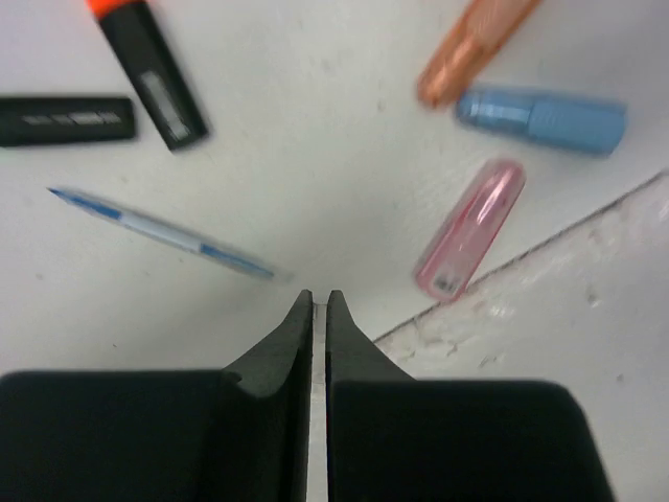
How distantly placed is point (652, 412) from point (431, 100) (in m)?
0.242

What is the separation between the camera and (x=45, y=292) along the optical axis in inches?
10.33

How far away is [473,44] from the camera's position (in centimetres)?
21.2

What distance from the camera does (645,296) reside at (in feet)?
0.800

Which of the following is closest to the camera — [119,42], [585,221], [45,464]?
[45,464]

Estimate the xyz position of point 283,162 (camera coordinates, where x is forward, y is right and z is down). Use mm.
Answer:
(241, -34, -54)

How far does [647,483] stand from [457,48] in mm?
303

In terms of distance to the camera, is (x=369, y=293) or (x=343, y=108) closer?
(x=343, y=108)

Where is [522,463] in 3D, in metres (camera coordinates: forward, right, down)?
(0.032, 0.014, 0.016)

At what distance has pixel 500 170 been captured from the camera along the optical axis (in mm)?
236

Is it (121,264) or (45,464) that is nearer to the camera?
(45,464)

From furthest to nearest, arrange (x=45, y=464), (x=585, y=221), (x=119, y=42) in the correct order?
(x=585, y=221), (x=119, y=42), (x=45, y=464)

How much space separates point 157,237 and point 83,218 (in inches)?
1.90

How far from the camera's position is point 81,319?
0.265m

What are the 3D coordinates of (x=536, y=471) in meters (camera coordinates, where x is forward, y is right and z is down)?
(0.031, 0.015, 0.017)

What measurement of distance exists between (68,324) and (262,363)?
0.246 meters

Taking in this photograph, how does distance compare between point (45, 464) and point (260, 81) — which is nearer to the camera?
point (45, 464)

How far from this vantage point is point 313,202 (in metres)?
0.245

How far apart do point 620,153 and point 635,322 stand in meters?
0.103

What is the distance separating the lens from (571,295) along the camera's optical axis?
24.6 centimetres

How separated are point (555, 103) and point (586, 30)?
0.147 feet

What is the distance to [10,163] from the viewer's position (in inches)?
9.67

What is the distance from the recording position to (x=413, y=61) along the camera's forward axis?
0.745 ft
